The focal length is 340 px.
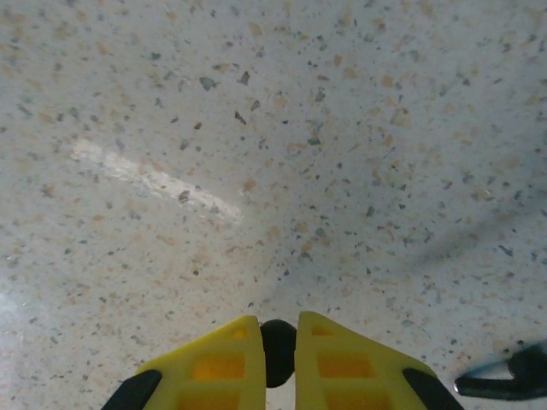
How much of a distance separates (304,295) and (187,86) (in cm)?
7.3

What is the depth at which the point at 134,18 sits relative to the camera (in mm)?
82

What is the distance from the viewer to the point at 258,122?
0.294 feet

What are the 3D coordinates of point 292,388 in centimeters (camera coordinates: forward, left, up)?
(13.2, -0.7, -7.1)

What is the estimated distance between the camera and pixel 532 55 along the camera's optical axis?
0.250 feet

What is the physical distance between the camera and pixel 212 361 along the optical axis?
71mm

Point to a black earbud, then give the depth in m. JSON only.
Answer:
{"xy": [278, 349], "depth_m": 0.085}

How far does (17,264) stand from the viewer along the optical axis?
12.1 centimetres

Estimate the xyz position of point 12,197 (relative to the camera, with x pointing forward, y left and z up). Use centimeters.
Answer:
(10.9, 8.6, 0.4)

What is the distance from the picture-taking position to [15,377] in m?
0.149

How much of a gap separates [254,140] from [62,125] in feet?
0.185

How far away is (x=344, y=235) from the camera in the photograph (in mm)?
101

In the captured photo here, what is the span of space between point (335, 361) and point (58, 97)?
0.100 metres

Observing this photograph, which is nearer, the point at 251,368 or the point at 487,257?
the point at 251,368

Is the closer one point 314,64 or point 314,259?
point 314,64

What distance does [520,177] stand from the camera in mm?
88

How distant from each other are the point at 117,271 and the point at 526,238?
13.0cm

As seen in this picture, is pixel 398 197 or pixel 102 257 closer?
pixel 398 197
